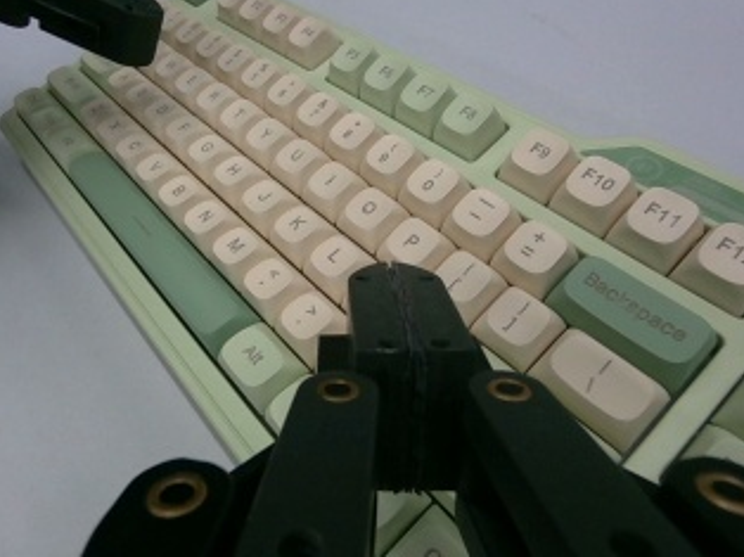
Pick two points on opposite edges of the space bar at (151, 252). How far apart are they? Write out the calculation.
Physical span ≈ 1.7 cm
Edges: (138, 264), (176, 232)
Span in the image = √((176 − 138)² + (264 − 232)²) = 50 px
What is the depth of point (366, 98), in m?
0.19
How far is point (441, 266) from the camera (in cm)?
14.6
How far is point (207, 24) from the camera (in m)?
0.24
